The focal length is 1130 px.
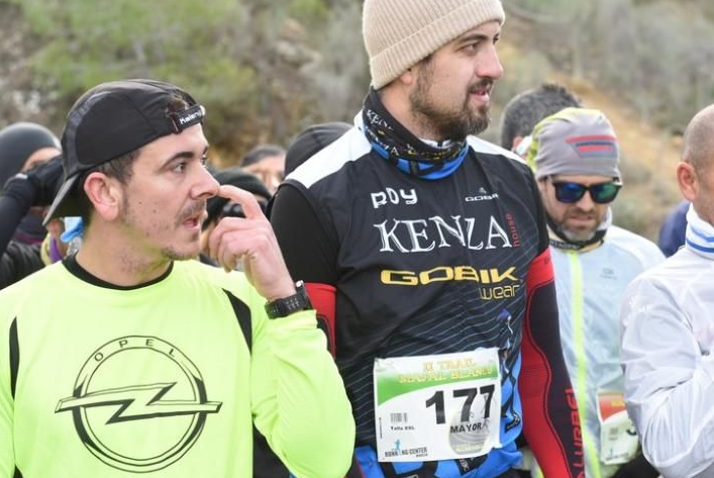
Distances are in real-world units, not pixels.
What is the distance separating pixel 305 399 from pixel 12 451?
0.77m

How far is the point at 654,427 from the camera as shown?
12.0 feet

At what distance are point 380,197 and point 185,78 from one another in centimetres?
1398

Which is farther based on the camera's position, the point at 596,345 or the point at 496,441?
the point at 596,345

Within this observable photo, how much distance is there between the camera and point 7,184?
497 cm

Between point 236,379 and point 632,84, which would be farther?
point 632,84

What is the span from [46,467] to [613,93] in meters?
18.6

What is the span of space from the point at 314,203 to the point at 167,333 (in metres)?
0.69

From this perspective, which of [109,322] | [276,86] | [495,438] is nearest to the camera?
[109,322]

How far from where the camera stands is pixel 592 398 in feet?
15.5

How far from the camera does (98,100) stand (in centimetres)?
319

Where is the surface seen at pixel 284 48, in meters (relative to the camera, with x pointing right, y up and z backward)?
(-1.23, 3.24, -19.24)

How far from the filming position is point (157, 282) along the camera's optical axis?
3191 mm

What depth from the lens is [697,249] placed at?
384cm

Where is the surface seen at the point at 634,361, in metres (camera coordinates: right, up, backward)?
(0.94, -0.41, -3.80)

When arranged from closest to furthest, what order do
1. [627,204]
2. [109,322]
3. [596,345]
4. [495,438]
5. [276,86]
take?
[109,322] < [495,438] < [596,345] < [627,204] < [276,86]

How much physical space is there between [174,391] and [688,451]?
1.64 metres

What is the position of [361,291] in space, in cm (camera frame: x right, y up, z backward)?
(1, -16, -350)

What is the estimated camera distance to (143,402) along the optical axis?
299 centimetres

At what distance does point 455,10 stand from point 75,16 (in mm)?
14186

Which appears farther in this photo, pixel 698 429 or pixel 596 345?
pixel 596 345

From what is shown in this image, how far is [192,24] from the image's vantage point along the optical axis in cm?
1735

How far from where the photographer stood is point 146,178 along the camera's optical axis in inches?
125
